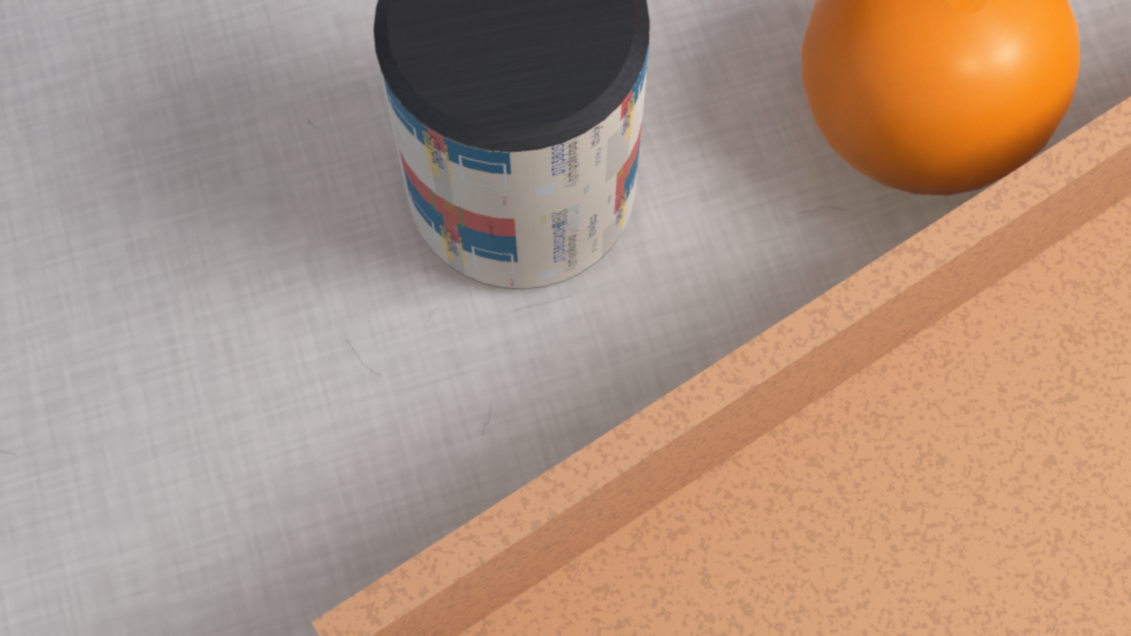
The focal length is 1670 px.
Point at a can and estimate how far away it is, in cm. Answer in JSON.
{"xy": [516, 128], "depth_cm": 43.2}
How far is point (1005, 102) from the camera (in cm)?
48.3
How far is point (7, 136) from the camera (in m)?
0.553
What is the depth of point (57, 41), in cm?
56.5
